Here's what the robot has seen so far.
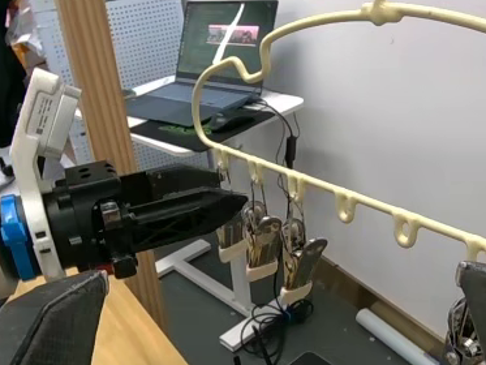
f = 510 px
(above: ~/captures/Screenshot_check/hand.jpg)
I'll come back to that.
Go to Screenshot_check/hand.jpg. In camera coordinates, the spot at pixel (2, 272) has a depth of 26 cm.
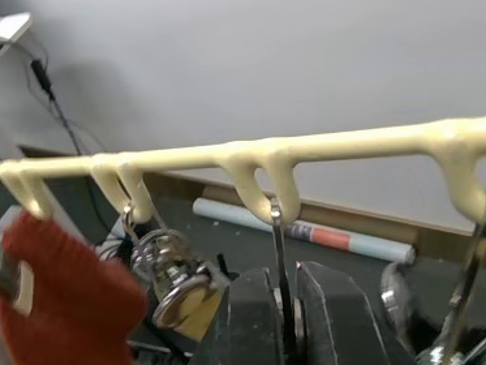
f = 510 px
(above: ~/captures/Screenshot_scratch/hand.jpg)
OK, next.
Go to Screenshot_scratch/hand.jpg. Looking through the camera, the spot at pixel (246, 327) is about 7 cm away.
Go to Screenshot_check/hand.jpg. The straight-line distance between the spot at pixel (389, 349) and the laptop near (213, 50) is 92 cm.
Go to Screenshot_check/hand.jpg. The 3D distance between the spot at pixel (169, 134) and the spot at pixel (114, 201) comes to 96 cm.
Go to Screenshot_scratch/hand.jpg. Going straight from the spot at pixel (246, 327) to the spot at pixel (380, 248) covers 105 cm.
